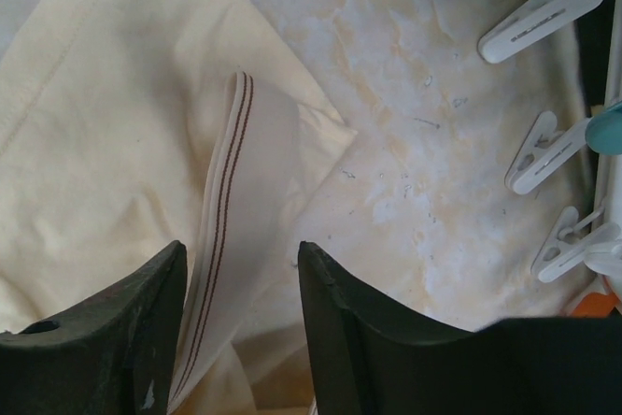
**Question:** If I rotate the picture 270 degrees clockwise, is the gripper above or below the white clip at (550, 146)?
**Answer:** Below

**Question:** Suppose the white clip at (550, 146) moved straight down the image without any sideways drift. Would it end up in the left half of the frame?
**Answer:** No

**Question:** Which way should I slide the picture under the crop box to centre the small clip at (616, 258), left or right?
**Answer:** Left

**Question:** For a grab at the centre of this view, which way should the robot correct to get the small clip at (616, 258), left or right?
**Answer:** Right

